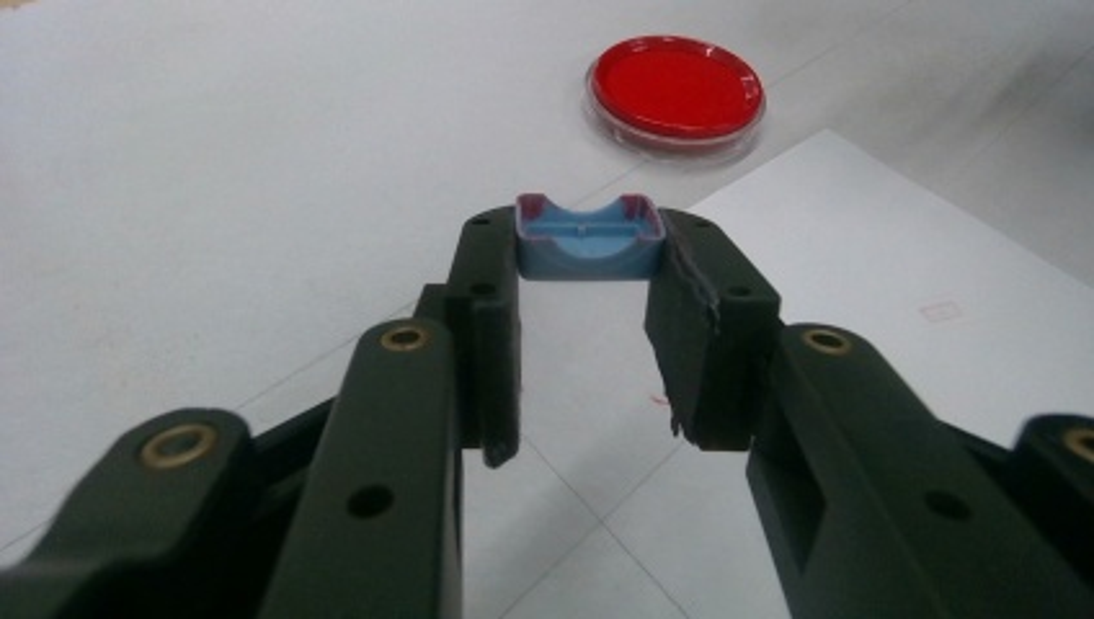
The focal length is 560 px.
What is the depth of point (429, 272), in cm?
19.2
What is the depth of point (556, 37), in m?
0.292
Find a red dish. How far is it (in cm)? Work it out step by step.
Pixel: (674, 88)
Opposite edges: (592, 94), (765, 94)
Size in pixels = 765 − 592 = 173 px
Real size ≈ 7.6 cm
Distance = focal length × real size ÷ size in pixels = 560 × 7.6 ÷ 173 = 24.6 cm
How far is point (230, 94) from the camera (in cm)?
24.9
